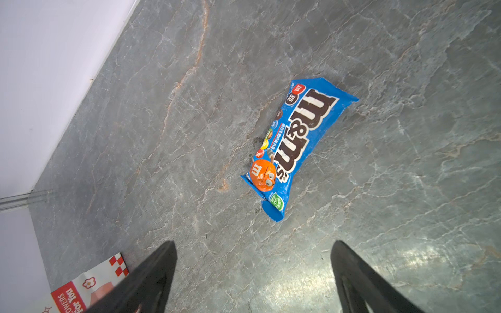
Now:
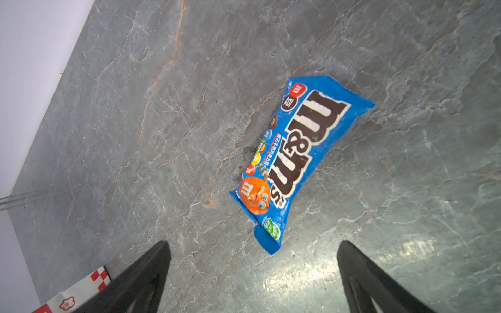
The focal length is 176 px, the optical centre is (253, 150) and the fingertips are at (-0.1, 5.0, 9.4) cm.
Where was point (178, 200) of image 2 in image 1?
[194, 186]
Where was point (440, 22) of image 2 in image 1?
[406, 37]
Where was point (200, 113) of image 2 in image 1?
[217, 110]
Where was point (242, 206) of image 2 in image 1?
[252, 186]
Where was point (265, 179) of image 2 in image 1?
[271, 161]
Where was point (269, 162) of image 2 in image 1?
[275, 147]
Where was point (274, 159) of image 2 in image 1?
[279, 144]
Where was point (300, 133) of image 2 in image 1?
[300, 121]
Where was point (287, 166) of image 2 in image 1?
[290, 147]
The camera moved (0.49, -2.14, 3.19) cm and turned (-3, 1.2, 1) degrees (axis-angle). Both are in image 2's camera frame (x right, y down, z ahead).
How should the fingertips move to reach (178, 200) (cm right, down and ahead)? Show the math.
Match in image 1: (194, 186)
Lens distortion: small
With the camera's turn undone = (194, 186) rotated by (3, -1.2, -1) degrees = (191, 178)
Shift in y = 178 - 200 = -22 px
Pixels from centre = 178 - 150 = 28 px
Depth = (focal length * move down - pixels from centre * move ahead) / shift = (176 * (-2.14) - 28 * 3.19) / (-22) = (-376.64 - 89.32) / (-22) = -465.96 / (-22) = 21.2 cm
Right of the camera: about -9.1 cm
Down from the camera: about 5.6 cm
Offset = (right, down, depth) - fingertips = (-9.1, 5.6, 21.2) - (-0.1, 5.0, 9.4) = (-9.0, 0.6, 11.8) cm
Between the fingers? no
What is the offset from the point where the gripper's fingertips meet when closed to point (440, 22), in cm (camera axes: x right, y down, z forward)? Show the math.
Match in image 1: (406, 37)
Lens distortion: small
With the camera's turn undone = (406, 37) rotated by (3, -1.2, -1) degrees = (403, 23)
Shift in x = 403 - 440 = -37 px
Pixels from centre = 403 - 253 = 150 px
Depth = (focal length * move right - pixels from centre * move ahead) / shift = (176 * 0.49 - 150 * 3.19) / (-37) = (86.24 - 478.5) / (-37) = -392.26 / (-37) = 10.6 cm
Right of the camera: about 11.3 cm
Down from the camera: about -7.3 cm
Offset = (right, down, depth) - fingertips = (11.3, -7.3, 10.6) - (-0.1, 5.0, 9.4) = (11.4, -12.3, 1.2) cm
Between the fingers? no
